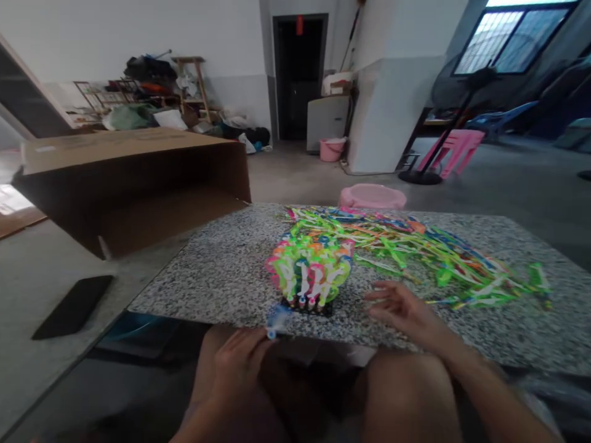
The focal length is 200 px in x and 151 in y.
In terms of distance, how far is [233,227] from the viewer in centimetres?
69.9

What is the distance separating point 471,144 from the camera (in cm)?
200.6

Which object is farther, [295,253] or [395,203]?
[395,203]

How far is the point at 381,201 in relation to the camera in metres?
1.026

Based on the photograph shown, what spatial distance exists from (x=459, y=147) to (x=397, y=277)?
239.5 cm

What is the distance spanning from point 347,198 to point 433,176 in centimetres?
196.8

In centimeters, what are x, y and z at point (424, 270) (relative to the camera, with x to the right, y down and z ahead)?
(34.9, 17.7, 54.5)

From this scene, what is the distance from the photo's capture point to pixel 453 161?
2.252m

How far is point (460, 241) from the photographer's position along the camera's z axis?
0.625 m

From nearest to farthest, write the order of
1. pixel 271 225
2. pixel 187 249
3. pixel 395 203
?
pixel 187 249 → pixel 271 225 → pixel 395 203

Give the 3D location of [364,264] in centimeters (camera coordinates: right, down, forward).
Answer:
(19.0, 15.9, 55.3)

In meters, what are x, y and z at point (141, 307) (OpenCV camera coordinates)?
(-0.357, 0.264, 0.430)

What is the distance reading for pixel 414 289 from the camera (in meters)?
0.487

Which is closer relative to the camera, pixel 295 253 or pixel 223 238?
pixel 295 253

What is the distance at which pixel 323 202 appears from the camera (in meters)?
1.733

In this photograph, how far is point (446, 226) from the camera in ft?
2.397

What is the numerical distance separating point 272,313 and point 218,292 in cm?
14.9

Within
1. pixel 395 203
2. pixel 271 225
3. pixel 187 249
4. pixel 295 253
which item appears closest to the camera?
pixel 295 253

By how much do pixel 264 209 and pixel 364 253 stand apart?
44.6cm

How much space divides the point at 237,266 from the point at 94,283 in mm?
367

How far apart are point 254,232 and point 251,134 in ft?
10.337

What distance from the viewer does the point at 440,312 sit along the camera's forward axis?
437 mm

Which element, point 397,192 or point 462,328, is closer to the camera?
point 462,328
